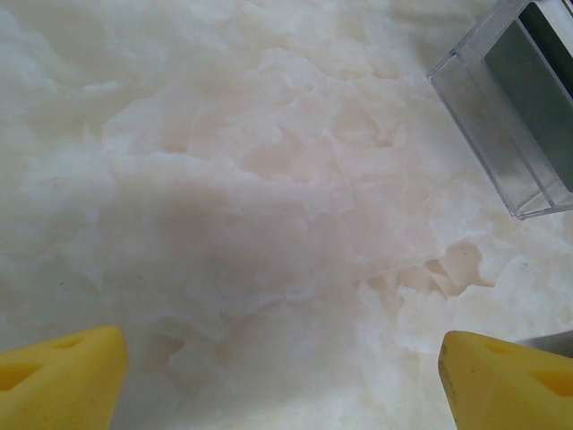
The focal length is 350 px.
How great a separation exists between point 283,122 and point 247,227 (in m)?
0.058

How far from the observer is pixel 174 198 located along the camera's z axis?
145mm

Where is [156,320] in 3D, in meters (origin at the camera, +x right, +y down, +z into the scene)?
(-0.046, 0.038, 0.130)

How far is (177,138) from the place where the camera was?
0.153m

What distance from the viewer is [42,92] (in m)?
0.139

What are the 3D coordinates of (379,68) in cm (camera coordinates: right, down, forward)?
(5.8, -8.8, 20.6)

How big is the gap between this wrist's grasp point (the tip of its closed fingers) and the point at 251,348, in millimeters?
50

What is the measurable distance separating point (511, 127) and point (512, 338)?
128 millimetres

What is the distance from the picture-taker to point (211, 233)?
14.6cm

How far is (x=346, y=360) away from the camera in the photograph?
0.151m

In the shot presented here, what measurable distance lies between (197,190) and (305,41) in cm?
10.7

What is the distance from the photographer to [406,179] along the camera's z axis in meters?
0.190

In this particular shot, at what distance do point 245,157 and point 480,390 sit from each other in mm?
123

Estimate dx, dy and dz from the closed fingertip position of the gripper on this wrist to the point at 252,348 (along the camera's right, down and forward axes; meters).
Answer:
(-0.012, 0.017, 0.045)

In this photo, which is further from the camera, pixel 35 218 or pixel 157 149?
pixel 157 149

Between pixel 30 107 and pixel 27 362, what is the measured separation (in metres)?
0.107

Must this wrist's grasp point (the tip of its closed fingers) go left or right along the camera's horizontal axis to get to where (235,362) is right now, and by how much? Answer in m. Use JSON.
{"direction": "left", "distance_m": 0.018}

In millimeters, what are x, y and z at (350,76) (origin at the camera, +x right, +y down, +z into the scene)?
(39, -79, 197)

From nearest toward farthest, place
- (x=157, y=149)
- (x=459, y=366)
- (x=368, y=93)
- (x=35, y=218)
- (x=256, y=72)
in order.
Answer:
1. (x=459, y=366)
2. (x=35, y=218)
3. (x=157, y=149)
4. (x=256, y=72)
5. (x=368, y=93)

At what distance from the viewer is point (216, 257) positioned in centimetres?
14.4

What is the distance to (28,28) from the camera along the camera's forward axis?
0.471ft

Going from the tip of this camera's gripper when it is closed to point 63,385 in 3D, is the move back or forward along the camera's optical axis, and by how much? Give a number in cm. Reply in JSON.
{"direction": "back", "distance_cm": 2.5}

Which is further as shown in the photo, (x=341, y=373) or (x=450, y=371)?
(x=341, y=373)

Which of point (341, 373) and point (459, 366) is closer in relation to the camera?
point (459, 366)

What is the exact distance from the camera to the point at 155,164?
14.6cm

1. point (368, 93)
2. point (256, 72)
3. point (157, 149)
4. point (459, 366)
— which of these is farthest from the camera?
point (368, 93)

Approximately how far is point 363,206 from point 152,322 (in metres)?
0.109
